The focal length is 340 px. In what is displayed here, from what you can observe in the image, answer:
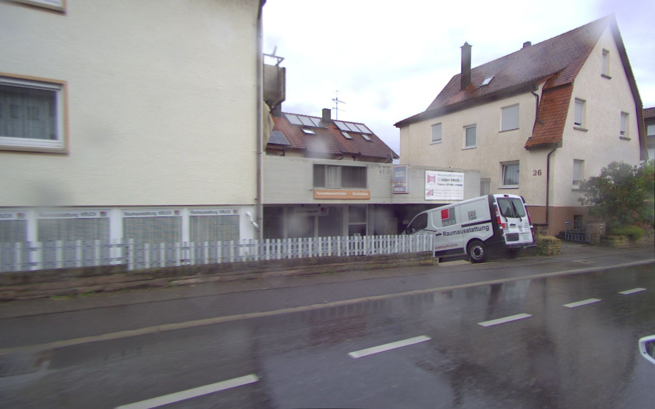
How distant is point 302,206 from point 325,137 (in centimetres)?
1983

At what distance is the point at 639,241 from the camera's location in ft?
47.8

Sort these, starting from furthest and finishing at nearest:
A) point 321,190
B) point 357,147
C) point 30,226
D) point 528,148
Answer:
point 357,147, point 528,148, point 321,190, point 30,226

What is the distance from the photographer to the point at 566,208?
15.9m

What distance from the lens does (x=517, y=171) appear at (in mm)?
16595

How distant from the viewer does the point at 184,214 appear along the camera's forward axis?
8276 millimetres

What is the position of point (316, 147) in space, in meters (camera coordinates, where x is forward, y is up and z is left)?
(27.63, 4.71, 1.12)

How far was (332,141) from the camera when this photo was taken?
29.7 meters

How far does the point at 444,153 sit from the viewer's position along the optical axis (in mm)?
20697

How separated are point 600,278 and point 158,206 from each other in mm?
16778

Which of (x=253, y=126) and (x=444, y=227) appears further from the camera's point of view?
(x=444, y=227)

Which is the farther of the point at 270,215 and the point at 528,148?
the point at 528,148

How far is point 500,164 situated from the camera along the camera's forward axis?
17870 millimetres

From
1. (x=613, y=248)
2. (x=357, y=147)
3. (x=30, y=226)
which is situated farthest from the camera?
(x=357, y=147)

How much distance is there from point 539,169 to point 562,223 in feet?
8.70

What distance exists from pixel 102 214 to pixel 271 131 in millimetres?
4399

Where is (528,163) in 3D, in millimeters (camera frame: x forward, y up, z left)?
(16190, 2000, -9553)

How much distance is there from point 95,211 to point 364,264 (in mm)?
6002

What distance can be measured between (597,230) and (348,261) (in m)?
12.4

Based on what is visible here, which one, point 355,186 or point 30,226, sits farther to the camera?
point 355,186

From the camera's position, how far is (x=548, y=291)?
15.3 meters

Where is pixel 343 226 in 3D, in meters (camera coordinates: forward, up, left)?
(12.84, -0.70, -0.50)

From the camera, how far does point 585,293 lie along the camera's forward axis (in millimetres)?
14727
